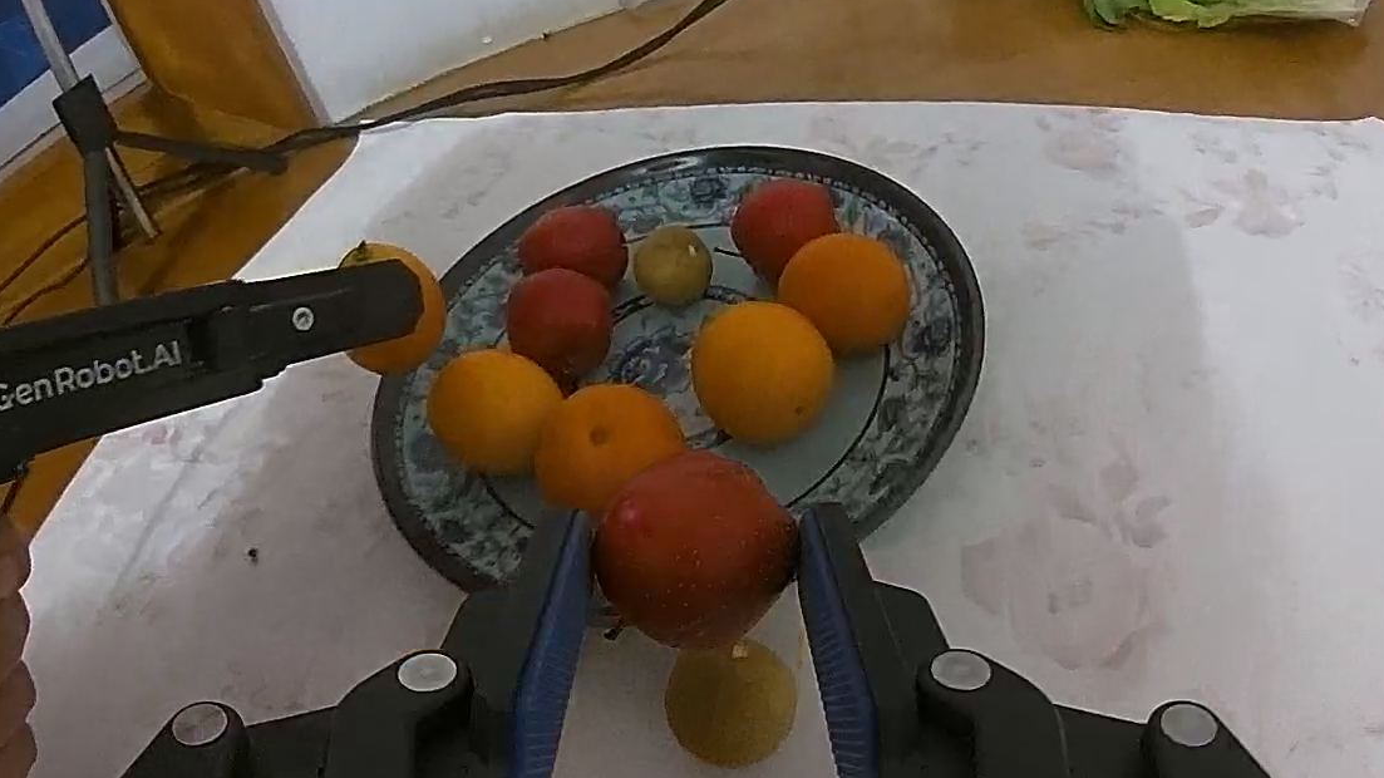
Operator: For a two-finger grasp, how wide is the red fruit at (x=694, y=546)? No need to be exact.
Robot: Around 3 cm.
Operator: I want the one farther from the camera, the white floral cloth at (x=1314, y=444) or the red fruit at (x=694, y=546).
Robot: The white floral cloth.
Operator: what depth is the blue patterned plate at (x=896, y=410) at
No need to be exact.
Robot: Around 19 cm.
